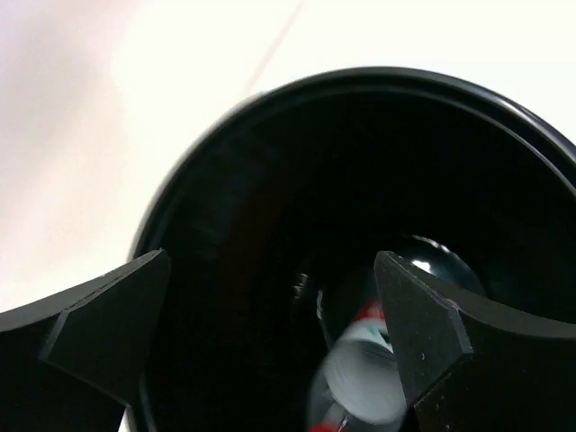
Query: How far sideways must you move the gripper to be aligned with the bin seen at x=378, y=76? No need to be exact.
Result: 2 inches right.
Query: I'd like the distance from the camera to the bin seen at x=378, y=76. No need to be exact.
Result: 7 inches.
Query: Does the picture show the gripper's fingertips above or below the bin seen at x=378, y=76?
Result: Below.
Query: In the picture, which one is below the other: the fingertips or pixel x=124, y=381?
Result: Pixel x=124, y=381.
